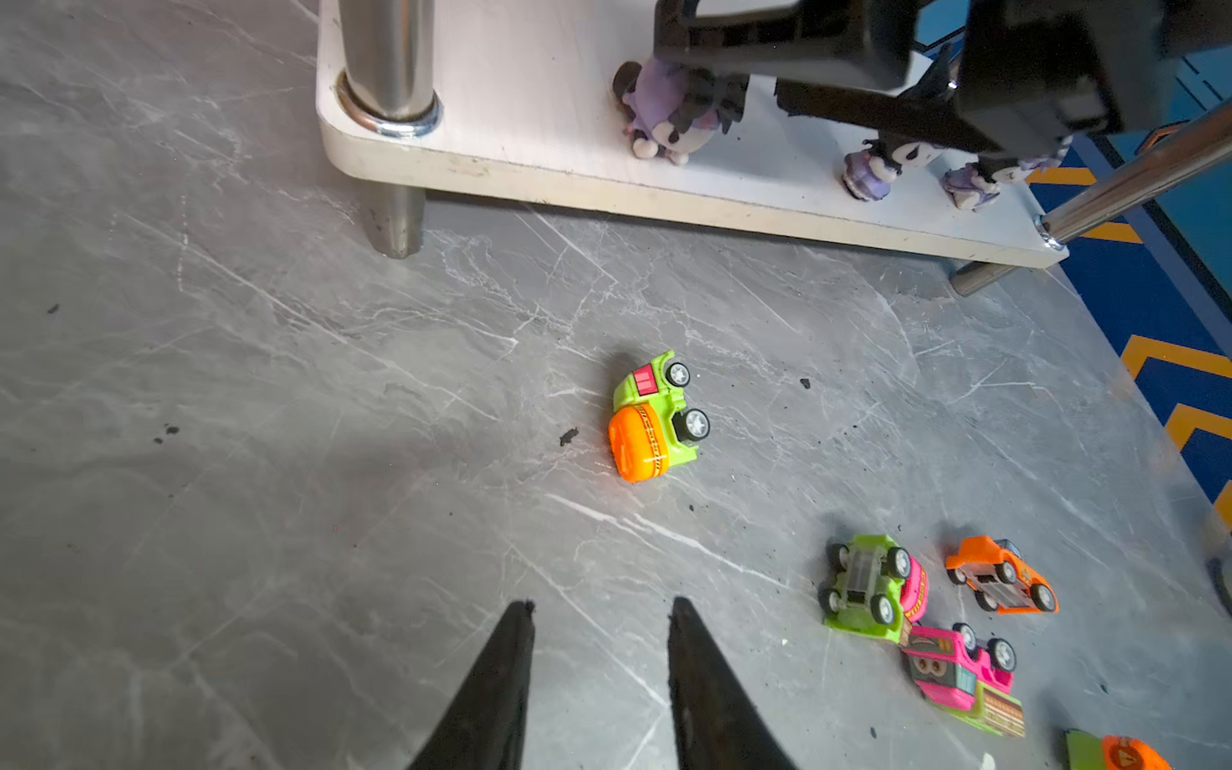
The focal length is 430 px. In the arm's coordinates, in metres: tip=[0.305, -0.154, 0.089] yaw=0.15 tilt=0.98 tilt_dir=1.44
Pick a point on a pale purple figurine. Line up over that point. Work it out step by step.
Pale purple figurine: pixel (677, 102)
Where the gripper would land: (515, 619)
Offset right in the picture ~ 0.026 m
Offset up in the picture ~ 0.162 m
Picture right, in the arm's axes = (cos(yaw), sin(yaw)) = (cos(0.15), sin(0.15)) = (0.989, 0.149)
Picture up, in the arm's axes = (-sin(yaw), cos(yaw)) = (-0.149, 0.989)
Move = offset right * picture right + offset up * picture up = 0.026 * (0.989, 0.149) + 0.162 * (-0.149, 0.989) = (0.002, 0.164) m
Goal = tip + move = (0.305, -0.154) + (0.002, 0.164) = (0.307, 0.010) m
Distance to move = sqrt(0.002**2 + 0.164**2) = 0.164 m
Lined up before moving (within 0.02 m)? 0.164 >= 0.02, so no
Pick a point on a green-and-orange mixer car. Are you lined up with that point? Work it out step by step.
Green-and-orange mixer car: pixel (652, 426)
Where the gripper would land: (515, 619)
Offset right in the picture ~ 0.045 m
Offset up in the picture ~ 0.067 m
Picture right, in the arm's axes = (cos(yaw), sin(yaw)) = (cos(0.15), sin(0.15)) = (0.989, 0.149)
Picture up, in the arm's axes = (-sin(yaw), cos(yaw)) = (-0.149, 0.989)
Move = offset right * picture right + offset up * picture up = 0.045 * (0.989, 0.149) + 0.067 * (-0.149, 0.989) = (0.035, 0.073) m
Goal = tip + move = (0.305, -0.154) + (0.035, 0.073) = (0.340, -0.081) m
Distance to move = sqrt(0.035**2 + 0.073**2) = 0.081 m
Lined up (within 0.02 m)? 0.081 >= 0.02, so no
